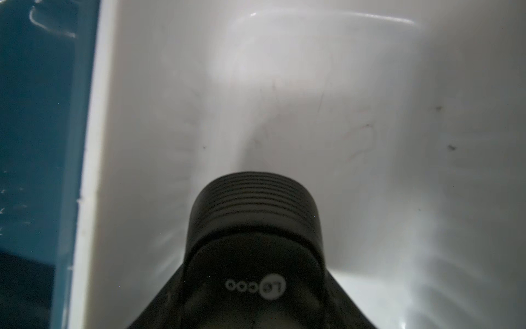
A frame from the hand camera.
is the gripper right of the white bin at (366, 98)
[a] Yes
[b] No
b
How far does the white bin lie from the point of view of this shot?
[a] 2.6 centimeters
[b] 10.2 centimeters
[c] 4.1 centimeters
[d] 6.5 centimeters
b
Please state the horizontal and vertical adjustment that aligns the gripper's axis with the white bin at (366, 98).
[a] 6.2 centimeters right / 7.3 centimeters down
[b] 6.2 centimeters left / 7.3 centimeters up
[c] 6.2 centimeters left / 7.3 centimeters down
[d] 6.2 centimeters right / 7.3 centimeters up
d
